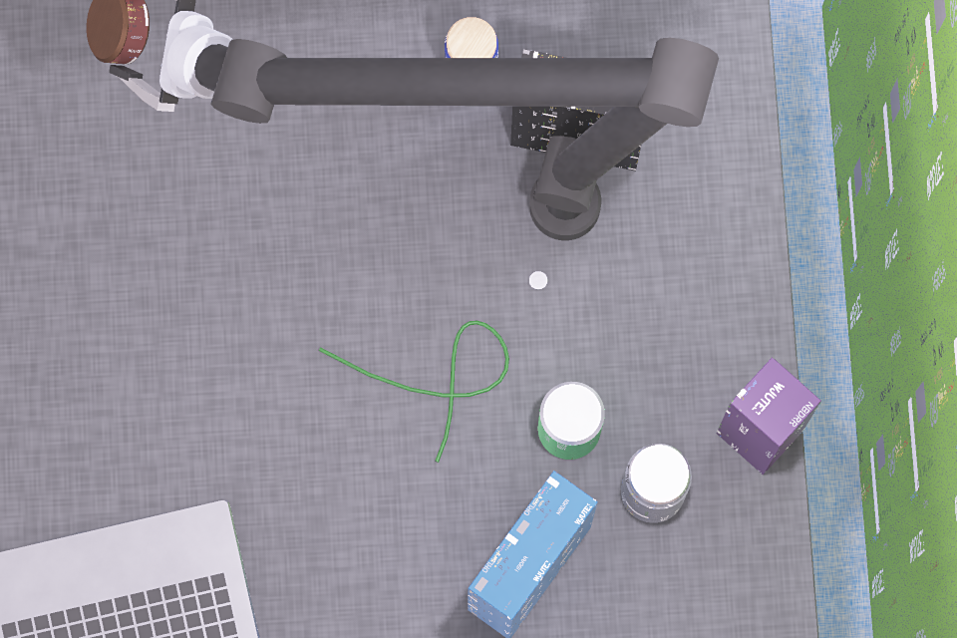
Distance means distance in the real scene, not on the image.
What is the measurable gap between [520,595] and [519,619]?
125 mm

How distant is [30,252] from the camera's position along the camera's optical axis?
148.04 inches

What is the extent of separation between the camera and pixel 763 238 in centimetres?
376.7

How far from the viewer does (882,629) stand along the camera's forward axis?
440.2 cm

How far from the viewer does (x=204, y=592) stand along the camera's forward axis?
3666mm

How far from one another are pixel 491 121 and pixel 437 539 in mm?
509

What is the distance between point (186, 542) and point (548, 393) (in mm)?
458

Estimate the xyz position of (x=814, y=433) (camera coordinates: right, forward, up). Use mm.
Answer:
(485, 4566, -165)

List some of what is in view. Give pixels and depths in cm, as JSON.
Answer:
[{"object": "can", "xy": [570, 420], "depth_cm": 361.0}, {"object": "box", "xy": [531, 555], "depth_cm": 347.9}]

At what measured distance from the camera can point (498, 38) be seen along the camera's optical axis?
3816 mm

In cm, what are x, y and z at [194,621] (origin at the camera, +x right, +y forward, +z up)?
(-32.8, 365.8, -34.9)

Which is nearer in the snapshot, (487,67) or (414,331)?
(487,67)

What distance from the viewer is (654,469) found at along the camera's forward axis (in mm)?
3573

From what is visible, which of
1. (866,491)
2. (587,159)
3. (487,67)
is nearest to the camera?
(487,67)

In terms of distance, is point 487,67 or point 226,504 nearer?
point 487,67

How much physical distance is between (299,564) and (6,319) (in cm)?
45.5

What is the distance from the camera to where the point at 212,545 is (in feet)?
12.065

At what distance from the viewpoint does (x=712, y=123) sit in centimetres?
379.6
